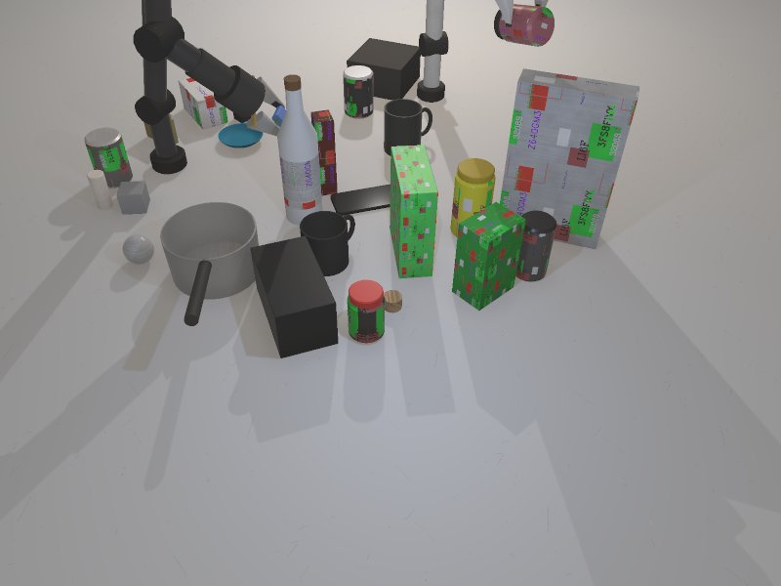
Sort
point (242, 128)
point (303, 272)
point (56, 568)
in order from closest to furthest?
1. point (56, 568)
2. point (303, 272)
3. point (242, 128)

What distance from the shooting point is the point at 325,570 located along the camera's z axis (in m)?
0.877

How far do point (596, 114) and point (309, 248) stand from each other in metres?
0.546

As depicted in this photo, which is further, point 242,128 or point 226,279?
point 242,128

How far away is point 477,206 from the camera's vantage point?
1.306 m

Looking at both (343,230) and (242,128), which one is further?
(242,128)

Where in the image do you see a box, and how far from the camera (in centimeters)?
(566,150), 123.8 centimeters

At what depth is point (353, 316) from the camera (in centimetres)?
112.5

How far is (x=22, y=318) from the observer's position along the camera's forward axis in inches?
47.16

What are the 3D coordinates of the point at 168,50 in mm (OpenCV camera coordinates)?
(-371, -405, 1144)

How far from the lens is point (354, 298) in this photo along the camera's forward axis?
1.104 meters

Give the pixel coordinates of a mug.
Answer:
[403, 126]

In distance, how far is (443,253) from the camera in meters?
1.342

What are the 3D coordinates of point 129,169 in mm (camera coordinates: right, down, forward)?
(-570, -269, 1494)

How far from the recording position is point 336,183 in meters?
1.467

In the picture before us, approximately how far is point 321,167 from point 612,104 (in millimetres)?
589

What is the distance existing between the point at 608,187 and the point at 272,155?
30.06 inches

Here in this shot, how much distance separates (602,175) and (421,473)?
2.101 feet

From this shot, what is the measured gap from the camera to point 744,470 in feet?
3.258
